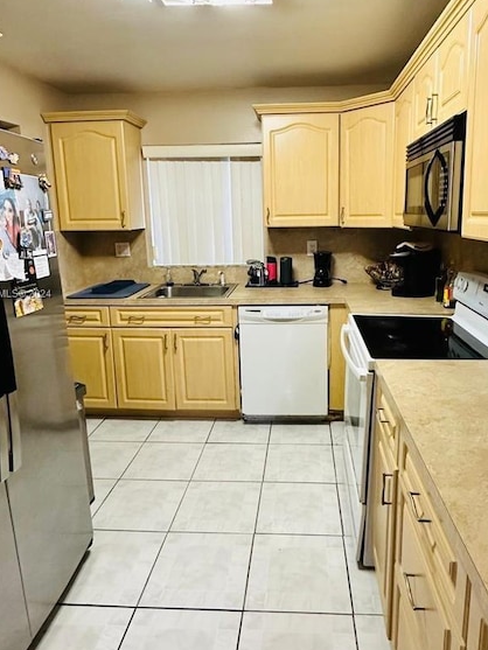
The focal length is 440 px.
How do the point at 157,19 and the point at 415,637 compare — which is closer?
the point at 415,637

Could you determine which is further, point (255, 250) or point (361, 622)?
point (255, 250)

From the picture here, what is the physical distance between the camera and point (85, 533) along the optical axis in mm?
1970

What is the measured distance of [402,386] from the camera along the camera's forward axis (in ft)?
4.58

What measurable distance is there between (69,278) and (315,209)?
1916mm

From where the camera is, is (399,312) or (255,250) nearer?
(399,312)

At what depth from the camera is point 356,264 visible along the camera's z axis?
3.35 metres

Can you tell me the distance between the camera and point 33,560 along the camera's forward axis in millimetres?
1605

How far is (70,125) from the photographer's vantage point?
3116mm

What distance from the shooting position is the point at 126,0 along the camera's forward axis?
1886 mm

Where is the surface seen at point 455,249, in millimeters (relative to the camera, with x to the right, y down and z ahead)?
(1260, -455, 2512)

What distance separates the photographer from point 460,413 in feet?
3.96

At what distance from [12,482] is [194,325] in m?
1.64

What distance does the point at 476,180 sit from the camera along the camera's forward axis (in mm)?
1371

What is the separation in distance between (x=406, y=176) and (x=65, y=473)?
2.13 meters

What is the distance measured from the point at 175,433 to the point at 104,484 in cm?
61

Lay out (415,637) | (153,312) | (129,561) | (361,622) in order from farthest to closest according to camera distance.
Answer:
(153,312) > (129,561) > (361,622) > (415,637)

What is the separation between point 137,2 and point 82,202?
159cm

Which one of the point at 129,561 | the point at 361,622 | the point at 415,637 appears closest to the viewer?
the point at 415,637

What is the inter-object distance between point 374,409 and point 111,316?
6.56ft

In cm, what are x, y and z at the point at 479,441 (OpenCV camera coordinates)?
(58, 28, 107)

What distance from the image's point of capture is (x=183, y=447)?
286 cm

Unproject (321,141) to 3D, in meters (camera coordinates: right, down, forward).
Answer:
(0.54, -1.26, 2.90)
